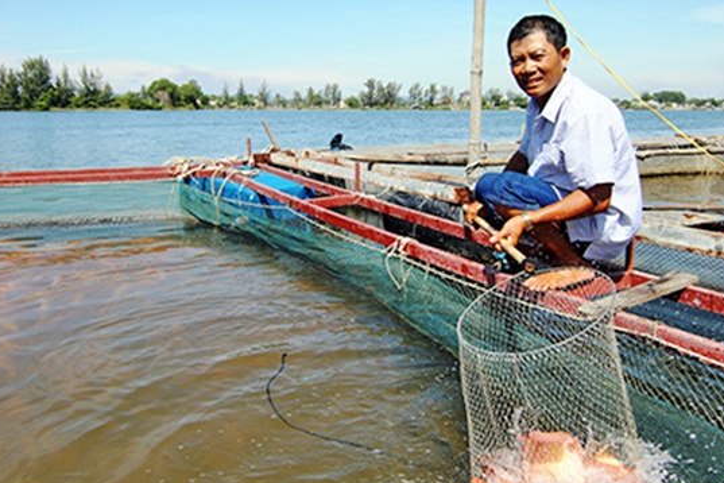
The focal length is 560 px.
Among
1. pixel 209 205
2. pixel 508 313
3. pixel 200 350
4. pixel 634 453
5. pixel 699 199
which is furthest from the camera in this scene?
pixel 699 199

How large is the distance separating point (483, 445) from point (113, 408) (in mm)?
2261

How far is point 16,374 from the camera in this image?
3914 mm

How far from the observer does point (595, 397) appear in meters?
2.86

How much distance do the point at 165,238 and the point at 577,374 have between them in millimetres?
6535

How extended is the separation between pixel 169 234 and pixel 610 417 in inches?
273

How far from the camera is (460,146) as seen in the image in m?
15.0

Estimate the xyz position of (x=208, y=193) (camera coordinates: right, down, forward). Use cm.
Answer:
(-226, -71, 818)

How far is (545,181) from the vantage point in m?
3.16

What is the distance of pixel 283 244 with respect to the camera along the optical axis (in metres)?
6.85

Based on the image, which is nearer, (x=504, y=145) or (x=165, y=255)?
(x=165, y=255)

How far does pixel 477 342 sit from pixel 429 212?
11.4 ft

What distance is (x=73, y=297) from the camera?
5.43 meters

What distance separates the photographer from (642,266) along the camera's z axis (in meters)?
5.22

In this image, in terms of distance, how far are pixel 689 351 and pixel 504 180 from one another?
4.04ft

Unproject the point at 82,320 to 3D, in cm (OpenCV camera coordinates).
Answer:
(-242, 68, 485)

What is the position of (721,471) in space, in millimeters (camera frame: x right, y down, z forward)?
(1618, 1032, 2521)

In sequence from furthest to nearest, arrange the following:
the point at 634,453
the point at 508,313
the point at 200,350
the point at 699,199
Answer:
the point at 699,199, the point at 200,350, the point at 508,313, the point at 634,453

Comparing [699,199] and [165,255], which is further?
[699,199]

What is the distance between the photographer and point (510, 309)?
3.30m

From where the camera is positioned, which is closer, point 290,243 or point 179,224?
point 290,243

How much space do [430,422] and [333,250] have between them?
251 centimetres

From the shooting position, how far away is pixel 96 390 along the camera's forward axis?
3706 mm
